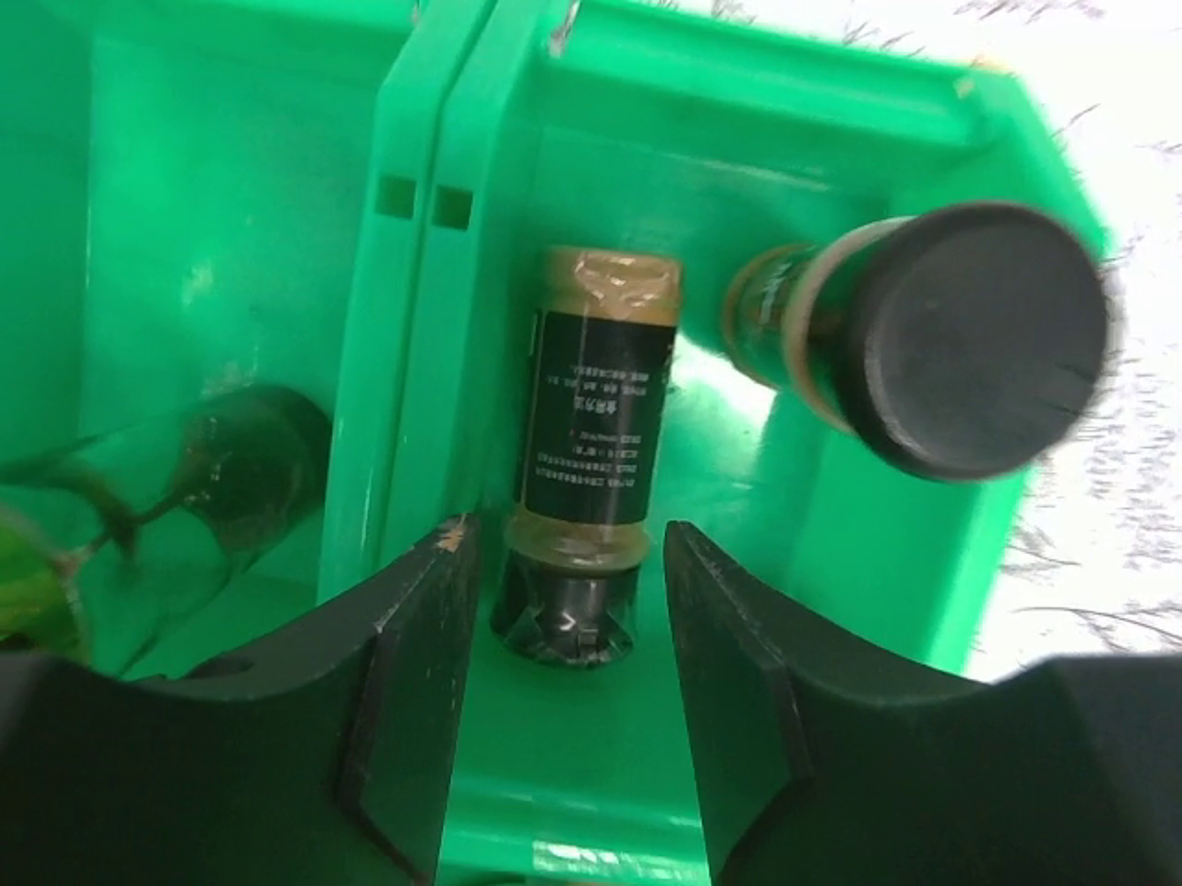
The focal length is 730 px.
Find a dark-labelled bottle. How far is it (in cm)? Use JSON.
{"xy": [591, 434], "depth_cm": 17.2}
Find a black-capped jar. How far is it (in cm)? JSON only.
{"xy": [961, 333], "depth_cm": 10.0}
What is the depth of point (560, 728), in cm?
17.3
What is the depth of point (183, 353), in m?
0.208
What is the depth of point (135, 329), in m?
0.206
